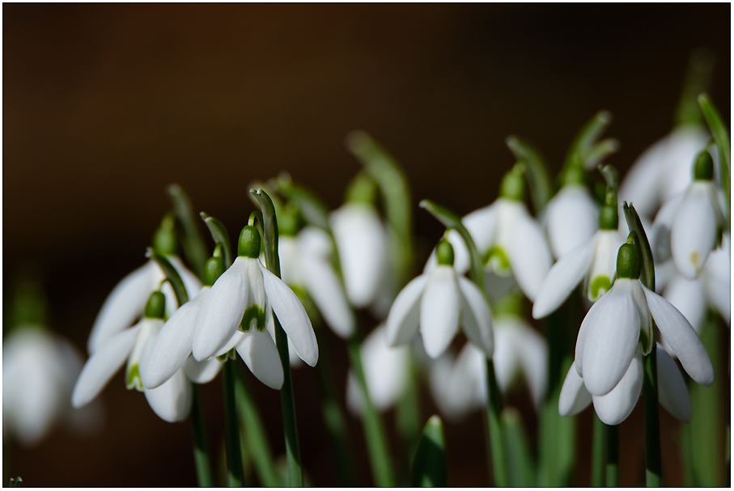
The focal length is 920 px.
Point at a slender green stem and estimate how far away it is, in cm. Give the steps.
Pixel: (613, 455)
Edge pixels: (612, 426), (613, 487)
Size in pixels = sqrt((613 - 612)^2 + (487 - 426)^2) = 61 px
Real size ≈ 1.3 cm
Depth = focal length * real size / size in pixels = 920 * 1.3 / 61 = 19.6 cm
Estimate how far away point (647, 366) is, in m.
0.18
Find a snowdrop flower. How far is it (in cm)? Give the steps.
Pixel: (633, 331)
Edge pixels: (581, 328), (697, 337)
Size in pixels = sqrt((697 - 581)^2 + (337 - 328)^2) = 116 px
Real size ≈ 2.2 cm
Depth = focal length * real size / size in pixels = 920 * 2.2 / 116 = 17.4 cm
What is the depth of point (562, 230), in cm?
21.8
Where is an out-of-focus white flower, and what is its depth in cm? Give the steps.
Pixel: (440, 309)
Edge pixels: (390, 309), (489, 309)
Size in pixels = 489 - 390 = 99 px
Real size ≈ 2.2 cm
Depth = focal length * real size / size in pixels = 920 * 2.2 / 99 = 20.4 cm
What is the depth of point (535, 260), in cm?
21.5
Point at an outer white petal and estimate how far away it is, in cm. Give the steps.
Pixel: (608, 339)
Edge pixels: (594, 395), (624, 279)
Size in pixels = sqrt((624 - 594)^2 + (395 - 279)^2) = 120 px
Real size ≈ 2.2 cm
Depth = focal length * real size / size in pixels = 920 * 2.2 / 120 = 16.9 cm
